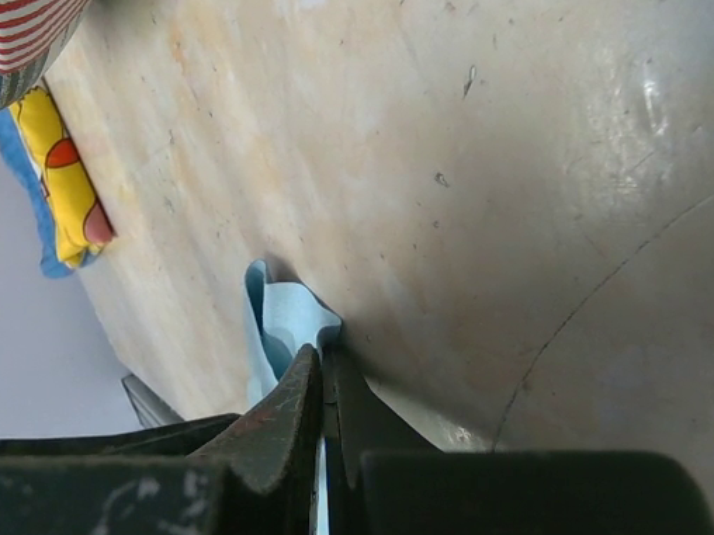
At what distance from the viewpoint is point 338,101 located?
10.7cm

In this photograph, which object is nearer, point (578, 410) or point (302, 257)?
point (578, 410)

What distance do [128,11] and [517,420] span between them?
0.562 feet

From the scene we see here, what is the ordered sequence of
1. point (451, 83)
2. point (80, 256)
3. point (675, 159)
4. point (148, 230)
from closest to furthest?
point (675, 159) < point (451, 83) < point (148, 230) < point (80, 256)

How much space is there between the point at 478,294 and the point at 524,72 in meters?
0.04

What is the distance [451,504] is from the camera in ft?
0.10

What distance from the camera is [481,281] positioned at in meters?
0.09

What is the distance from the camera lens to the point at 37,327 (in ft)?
2.25

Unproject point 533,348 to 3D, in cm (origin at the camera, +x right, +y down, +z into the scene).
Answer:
(2.9, 1.3, 9.1)

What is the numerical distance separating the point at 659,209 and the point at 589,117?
1.4cm

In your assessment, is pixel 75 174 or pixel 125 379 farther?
pixel 125 379

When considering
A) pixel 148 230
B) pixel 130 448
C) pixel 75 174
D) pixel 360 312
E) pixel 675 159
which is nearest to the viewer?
pixel 675 159

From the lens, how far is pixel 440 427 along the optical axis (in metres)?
0.12

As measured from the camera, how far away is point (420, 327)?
0.12 m

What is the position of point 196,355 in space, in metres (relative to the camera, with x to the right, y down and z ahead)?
(-0.090, 0.049, 0.303)

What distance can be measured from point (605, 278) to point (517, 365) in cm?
2.7

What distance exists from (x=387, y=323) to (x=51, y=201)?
316 millimetres

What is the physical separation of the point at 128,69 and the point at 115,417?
65.9 centimetres

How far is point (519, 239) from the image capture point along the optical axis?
0.08 meters

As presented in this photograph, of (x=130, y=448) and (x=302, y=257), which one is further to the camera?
(x=130, y=448)

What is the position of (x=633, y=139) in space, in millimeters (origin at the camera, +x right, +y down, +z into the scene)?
(32, -15, 64)

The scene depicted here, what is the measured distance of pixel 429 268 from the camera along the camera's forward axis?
10.4 centimetres

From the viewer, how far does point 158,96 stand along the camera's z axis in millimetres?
187
